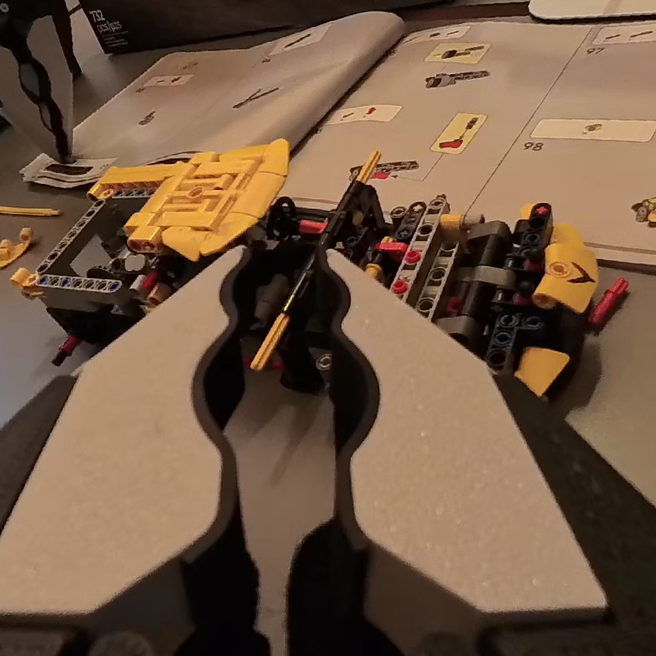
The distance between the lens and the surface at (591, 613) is 6.5 cm.
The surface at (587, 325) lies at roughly 22.6 cm from the camera.
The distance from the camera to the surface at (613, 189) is 27.0 cm.
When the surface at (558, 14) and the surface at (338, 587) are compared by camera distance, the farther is the surface at (558, 14).
